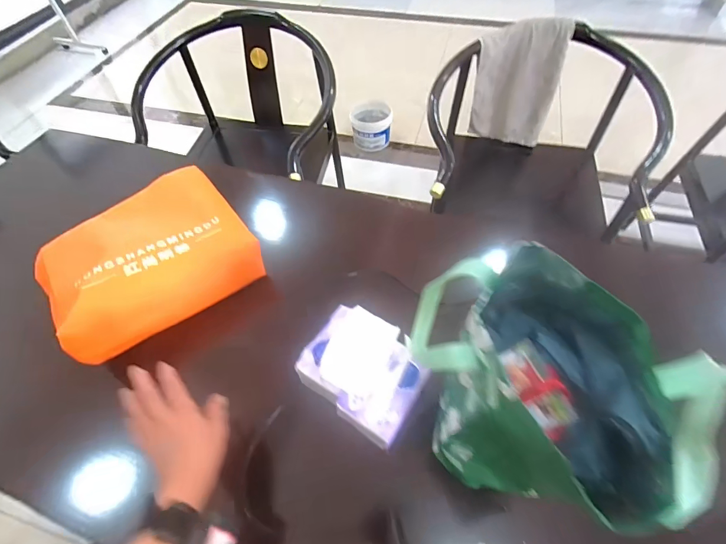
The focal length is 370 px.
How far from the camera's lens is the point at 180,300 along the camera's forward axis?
0.614m

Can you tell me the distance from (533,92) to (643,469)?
125.1cm

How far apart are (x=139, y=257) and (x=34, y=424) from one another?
1668 millimetres

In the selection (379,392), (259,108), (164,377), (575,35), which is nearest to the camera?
(164,377)

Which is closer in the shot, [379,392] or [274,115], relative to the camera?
[379,392]

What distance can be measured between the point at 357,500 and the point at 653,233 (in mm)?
1434

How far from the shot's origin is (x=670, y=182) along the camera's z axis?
1493 mm

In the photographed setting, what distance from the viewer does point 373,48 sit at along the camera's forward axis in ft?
6.454

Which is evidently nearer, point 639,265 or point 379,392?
point 379,392

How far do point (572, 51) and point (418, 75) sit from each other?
0.924 m

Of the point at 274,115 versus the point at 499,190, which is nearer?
the point at 274,115

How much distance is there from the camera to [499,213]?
1.777 metres

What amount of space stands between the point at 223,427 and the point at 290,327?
208.3 cm

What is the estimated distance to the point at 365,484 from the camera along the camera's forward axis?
40.56 inches

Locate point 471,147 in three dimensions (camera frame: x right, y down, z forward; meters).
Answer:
(0.465, -0.533, 1.606)

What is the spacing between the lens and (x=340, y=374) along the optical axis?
0.549 metres

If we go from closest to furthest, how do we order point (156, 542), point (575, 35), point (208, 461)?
point (156, 542)
point (208, 461)
point (575, 35)

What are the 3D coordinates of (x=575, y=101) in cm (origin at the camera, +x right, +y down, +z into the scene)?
(113.4, -90.7, 199.4)

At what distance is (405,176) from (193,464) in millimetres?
1686

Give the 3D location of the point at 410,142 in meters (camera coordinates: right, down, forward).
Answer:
(0.265, -0.722, 2.086)

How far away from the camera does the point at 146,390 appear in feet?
1.492

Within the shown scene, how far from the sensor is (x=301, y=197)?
2.249 metres

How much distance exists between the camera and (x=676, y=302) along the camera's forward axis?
1.516m
